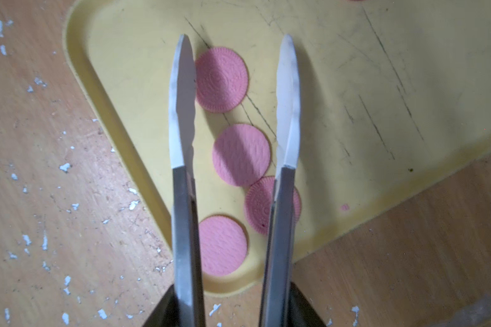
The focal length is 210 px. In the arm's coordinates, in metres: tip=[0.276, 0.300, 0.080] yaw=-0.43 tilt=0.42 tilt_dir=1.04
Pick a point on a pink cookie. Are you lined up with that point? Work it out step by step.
Pink cookie: pixel (241, 147)
Spot straight below the gripper: (224, 241)
Gap right in the picture ≈ 0.013 m
Gap up in the picture ≈ 0.066 m
Picture right, in the arm's axes = (cos(yaw), sin(yaw)) = (cos(-0.43), sin(-0.43)) = (0.909, -0.417)
Picture up, in the arm's axes = (-sin(yaw), cos(yaw)) = (0.417, 0.909)
Move = gap right * picture right + gap up * picture up = 0.013 * (0.909, -0.417) + 0.066 * (0.417, 0.909) = (0.039, 0.055) m
New position = tip + move = (0.276, 0.300) + (0.039, 0.055) = (0.315, 0.355) m
Length of the move = sqrt(0.039^2 + 0.055^2) = 0.067 m
Lined up (within 0.02 m)? 0.067 >= 0.02, so no
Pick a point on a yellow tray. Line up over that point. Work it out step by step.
Yellow tray: pixel (412, 59)
Spot straight below the gripper: (224, 241)
Gap right in the picture ≈ 0.140 m
Gap up in the picture ≈ 0.128 m
Picture right, in the arm's axes = (cos(yaw), sin(yaw)) = (cos(-0.43), sin(-0.43)) = (0.909, -0.417)
Picture up, in the arm's axes = (-sin(yaw), cos(yaw)) = (0.417, 0.909)
Move = gap right * picture right + gap up * picture up = 0.140 * (0.909, -0.417) + 0.128 * (0.417, 0.909) = (0.181, 0.058) m
New position = tip + move = (0.276, 0.300) + (0.181, 0.058) = (0.457, 0.358) m
Length of the move = sqrt(0.181^2 + 0.058^2) = 0.190 m
Lined up before moving (within 0.02 m)? 0.190 >= 0.02, so no
